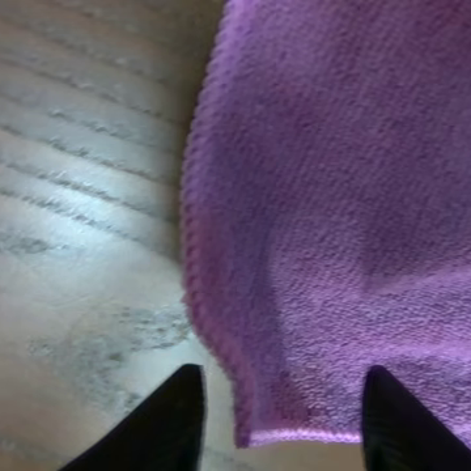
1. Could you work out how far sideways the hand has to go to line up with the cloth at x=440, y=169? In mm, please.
Probably 39 mm right.
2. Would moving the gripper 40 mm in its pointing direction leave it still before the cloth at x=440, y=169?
no
